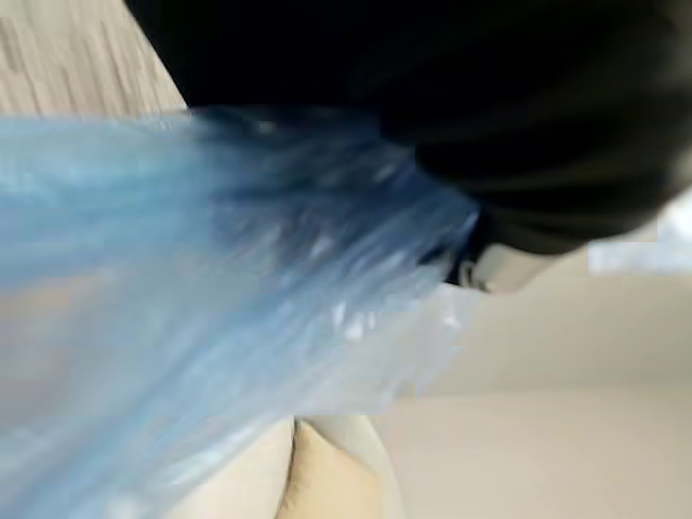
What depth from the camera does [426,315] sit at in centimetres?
15.2

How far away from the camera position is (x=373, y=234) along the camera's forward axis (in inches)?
4.20

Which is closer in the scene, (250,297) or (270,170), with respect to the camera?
(270,170)

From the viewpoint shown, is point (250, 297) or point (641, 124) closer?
point (641, 124)

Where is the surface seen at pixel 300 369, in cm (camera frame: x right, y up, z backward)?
(-2.4, -4.2, -15.7)

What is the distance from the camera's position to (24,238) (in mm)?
176

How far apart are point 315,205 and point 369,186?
19 millimetres

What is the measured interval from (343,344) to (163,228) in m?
0.11

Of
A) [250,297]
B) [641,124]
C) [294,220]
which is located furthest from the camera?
[250,297]

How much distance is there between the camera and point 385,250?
109mm

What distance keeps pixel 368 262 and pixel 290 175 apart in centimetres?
3.7

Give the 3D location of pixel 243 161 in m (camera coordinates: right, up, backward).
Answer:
(-0.035, 0.038, -0.110)

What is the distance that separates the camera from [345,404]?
169 millimetres

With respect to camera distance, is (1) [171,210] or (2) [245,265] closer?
(2) [245,265]

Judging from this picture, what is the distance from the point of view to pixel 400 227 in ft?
0.33

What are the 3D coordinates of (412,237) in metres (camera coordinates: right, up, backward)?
(0.018, 0.013, -0.102)

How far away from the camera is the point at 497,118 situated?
47mm

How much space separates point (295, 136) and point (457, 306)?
0.324 feet

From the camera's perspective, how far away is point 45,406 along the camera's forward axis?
0.529 feet

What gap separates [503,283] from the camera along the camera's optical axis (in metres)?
0.10

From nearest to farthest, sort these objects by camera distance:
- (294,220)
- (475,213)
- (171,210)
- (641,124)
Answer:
1. (641,124)
2. (475,213)
3. (294,220)
4. (171,210)

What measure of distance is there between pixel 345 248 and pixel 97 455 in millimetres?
170
